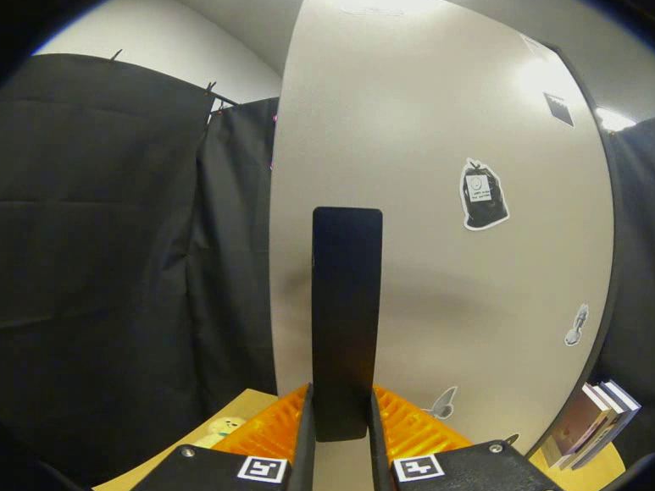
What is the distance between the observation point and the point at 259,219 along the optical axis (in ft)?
3.698

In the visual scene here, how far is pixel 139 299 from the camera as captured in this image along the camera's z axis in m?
0.861

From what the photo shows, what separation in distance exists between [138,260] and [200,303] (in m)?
0.341

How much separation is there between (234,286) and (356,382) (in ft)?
3.376

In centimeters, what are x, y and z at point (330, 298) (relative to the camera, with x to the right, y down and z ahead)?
(0.1, 2.6, 11.8)

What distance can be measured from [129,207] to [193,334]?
663 mm

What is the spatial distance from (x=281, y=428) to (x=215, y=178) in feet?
4.188

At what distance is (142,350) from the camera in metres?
0.824

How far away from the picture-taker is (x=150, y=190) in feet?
3.114

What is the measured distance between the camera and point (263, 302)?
3.407 ft

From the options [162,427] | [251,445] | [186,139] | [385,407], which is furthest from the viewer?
[186,139]

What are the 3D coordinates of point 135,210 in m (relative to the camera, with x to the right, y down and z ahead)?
(-0.744, -0.175, 0.889)

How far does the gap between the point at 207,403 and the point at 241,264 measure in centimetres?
77.6

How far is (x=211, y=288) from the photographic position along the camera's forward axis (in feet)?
3.542

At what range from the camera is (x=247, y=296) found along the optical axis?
3.450ft

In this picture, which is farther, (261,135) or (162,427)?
(261,135)

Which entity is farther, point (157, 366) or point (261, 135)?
point (261, 135)

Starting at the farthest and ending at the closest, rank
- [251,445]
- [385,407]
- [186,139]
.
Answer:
[186,139], [385,407], [251,445]

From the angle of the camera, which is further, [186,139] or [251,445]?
[186,139]

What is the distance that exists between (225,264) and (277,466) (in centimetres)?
110.2

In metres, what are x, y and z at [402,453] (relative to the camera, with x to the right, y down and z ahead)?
(0.026, 0.084, 0.069)

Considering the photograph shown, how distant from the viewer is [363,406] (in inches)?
4.66

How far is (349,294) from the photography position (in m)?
0.119
